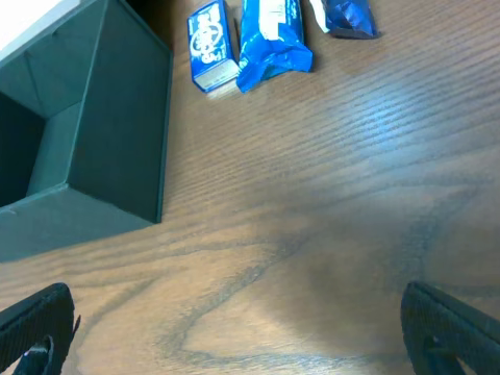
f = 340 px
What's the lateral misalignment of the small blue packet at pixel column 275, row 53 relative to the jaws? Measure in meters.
The TCP must translate sideways to align with the small blue packet at pixel column 275, row 53, by 0.028 m right.
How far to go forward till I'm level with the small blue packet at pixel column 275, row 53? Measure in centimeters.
Along where the gripper points, the separation between its tips and the small blue packet at pixel column 275, row 53 is 17.0 cm.
